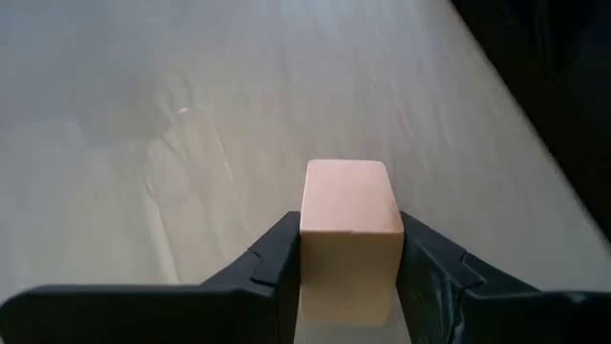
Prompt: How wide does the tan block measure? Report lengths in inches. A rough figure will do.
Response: 1

